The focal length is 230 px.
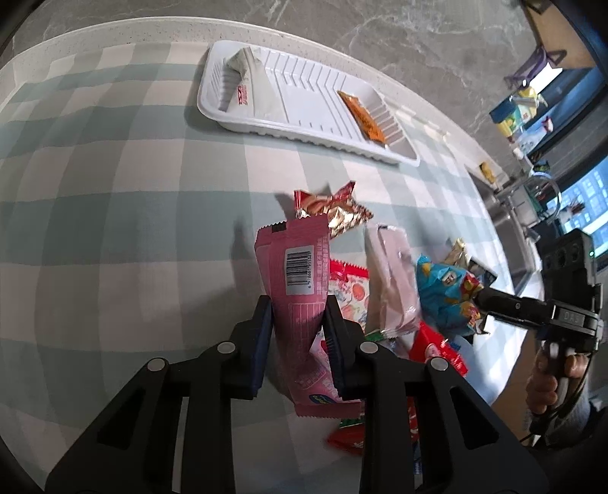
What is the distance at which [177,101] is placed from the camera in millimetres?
214

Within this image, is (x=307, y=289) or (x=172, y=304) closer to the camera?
(x=307, y=289)

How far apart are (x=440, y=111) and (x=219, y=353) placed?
0.760 m

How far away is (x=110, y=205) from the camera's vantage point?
0.482 ft

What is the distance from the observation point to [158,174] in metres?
0.174

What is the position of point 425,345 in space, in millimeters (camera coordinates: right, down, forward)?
(115, 88, 173)

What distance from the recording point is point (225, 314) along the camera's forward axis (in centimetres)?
15.3

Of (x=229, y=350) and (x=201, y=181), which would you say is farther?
(x=201, y=181)

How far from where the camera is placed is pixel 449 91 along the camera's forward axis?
0.438 m

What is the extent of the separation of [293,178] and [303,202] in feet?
0.142

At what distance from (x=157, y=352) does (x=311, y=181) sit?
210 millimetres

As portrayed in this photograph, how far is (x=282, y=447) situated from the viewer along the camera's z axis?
0.424ft

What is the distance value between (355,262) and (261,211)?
9.7 cm

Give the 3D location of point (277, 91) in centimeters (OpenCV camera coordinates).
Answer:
(-2.7, -23.3, 29.8)

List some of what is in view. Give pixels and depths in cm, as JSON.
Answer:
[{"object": "ribbed white tray", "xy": [304, 110], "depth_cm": 30.6}, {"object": "white packet", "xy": [246, 84], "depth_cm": 21.6}, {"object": "checked bench", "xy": [114, 189], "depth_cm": 15.2}, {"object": "pink pack", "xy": [300, 273], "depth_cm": 10.6}, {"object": "orange sachet", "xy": [361, 118], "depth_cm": 34.5}]

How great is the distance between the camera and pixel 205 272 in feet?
0.525

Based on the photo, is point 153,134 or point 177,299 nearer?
point 177,299

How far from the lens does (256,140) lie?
0.232 metres
